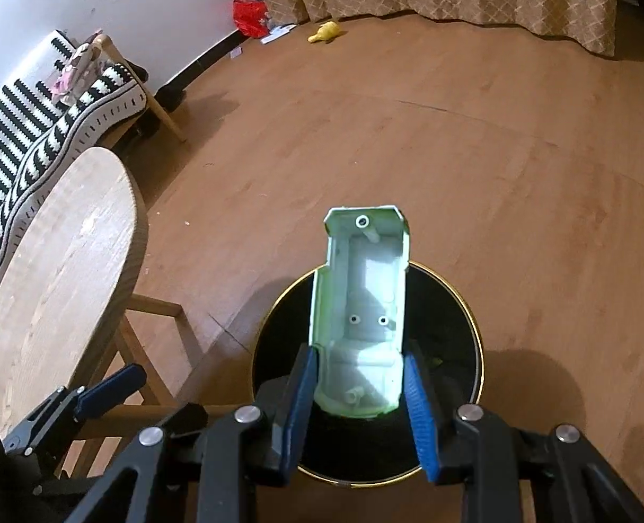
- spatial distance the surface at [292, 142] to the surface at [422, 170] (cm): 43.3
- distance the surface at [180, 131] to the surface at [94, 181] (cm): 109.8
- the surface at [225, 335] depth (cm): 69.8
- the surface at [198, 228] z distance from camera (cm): 92.1
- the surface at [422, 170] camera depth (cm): 71.8
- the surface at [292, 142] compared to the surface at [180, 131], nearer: surface at [292, 142]
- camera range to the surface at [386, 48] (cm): 110.4
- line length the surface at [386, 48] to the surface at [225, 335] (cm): 120.8
